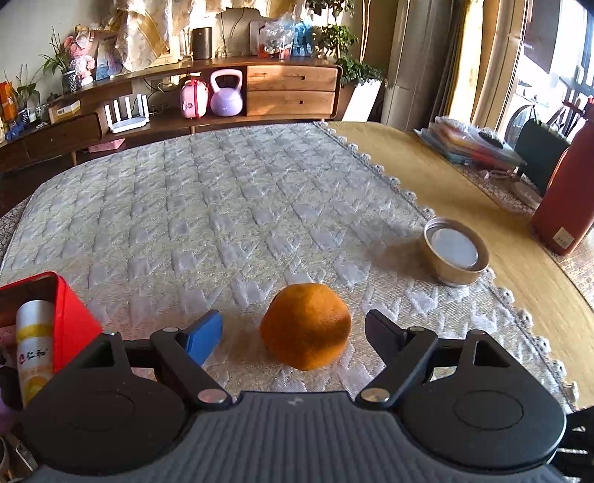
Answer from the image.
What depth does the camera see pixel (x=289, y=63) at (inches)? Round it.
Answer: The depth is 48 in.
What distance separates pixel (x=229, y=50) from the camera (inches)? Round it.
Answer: It's about 53 in away.
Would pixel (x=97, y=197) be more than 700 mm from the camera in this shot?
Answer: No.
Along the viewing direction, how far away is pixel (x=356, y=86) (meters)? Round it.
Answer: Roughly 1.35 m from the viewpoint.
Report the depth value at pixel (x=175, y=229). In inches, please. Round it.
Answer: The depth is 10 in.
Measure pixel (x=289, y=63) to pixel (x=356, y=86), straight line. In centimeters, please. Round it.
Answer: 40 cm or so.
